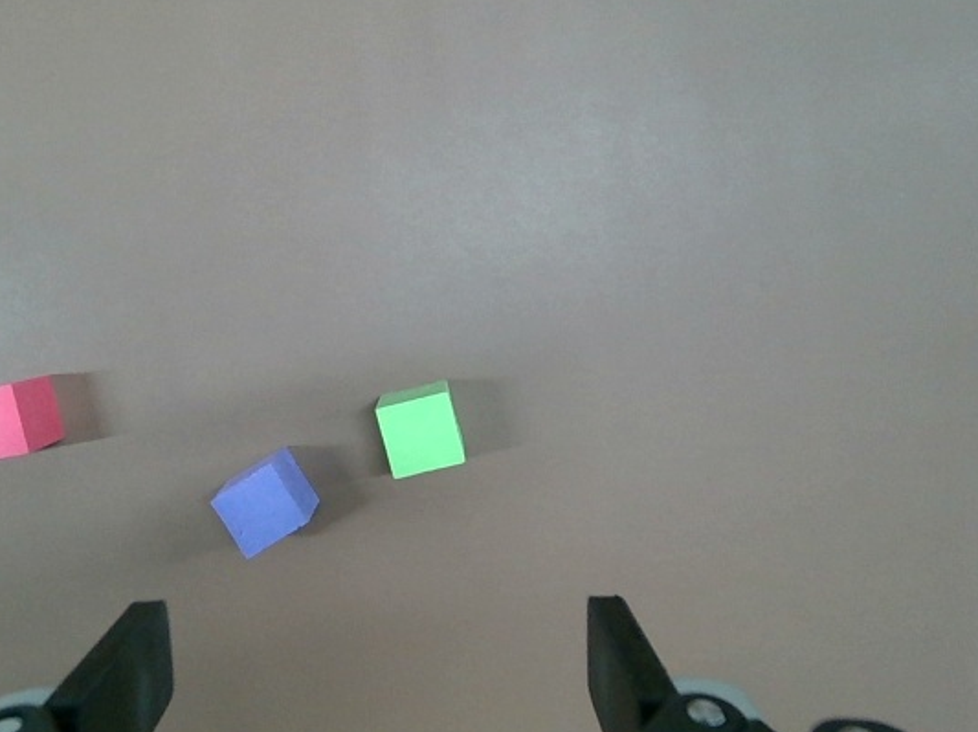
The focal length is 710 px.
[request] Once the picture is given a quarter turn to the right, is the green block seen at column 417, row 419 positioned higher or lower than the purple block seen at column 266, row 503?
[reply] Lower.
[request] For an arm entering from the right edge of the camera's view, which of the purple block seen at column 266, row 503 or the green block seen at column 417, row 419 is first in line?
[reply] The green block.
